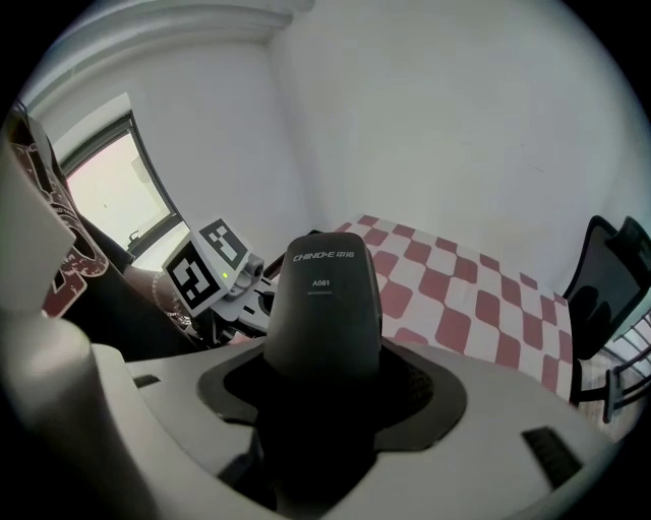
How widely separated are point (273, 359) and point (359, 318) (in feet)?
0.163

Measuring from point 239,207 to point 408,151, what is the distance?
122.3 cm

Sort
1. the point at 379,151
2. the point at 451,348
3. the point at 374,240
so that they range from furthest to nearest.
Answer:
the point at 379,151, the point at 374,240, the point at 451,348

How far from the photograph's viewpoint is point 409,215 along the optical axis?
95.7 cm

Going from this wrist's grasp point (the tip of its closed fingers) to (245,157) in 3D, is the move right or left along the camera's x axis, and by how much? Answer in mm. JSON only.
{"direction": "left", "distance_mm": 605}

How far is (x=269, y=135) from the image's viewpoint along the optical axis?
0.988m

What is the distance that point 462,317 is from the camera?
0.242 metres

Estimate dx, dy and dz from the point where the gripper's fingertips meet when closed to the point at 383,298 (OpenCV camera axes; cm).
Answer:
(13.0, 3.0, 21.0)

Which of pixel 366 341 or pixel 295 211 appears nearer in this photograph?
pixel 366 341

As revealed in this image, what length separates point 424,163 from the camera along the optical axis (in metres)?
0.685

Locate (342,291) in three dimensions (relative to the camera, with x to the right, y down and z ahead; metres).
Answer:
(0.008, 0.018, 0.082)

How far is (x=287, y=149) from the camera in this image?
1.150 meters

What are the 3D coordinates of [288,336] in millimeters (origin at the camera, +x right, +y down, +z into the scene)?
(-20, 40, 74)

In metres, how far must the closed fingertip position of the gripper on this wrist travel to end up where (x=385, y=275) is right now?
0.292

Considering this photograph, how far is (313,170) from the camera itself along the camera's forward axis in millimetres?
1210

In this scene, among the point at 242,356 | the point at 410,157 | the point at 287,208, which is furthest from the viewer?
the point at 287,208

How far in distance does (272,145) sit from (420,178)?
113.1 centimetres

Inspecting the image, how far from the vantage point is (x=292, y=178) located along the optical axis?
1316 millimetres

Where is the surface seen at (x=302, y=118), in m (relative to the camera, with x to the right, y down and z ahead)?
(-0.188, -1.078, 0.917)

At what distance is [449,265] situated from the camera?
0.337m

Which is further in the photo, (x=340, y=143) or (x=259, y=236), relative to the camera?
(x=259, y=236)

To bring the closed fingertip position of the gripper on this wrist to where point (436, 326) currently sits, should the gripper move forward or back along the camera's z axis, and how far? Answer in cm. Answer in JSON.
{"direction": "forward", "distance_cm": 13.9}

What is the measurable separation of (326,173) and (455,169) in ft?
3.003

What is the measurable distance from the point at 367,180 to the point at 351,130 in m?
0.349

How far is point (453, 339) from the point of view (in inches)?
8.65

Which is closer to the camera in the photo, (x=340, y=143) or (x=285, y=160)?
(x=340, y=143)

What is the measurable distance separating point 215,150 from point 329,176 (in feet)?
2.850
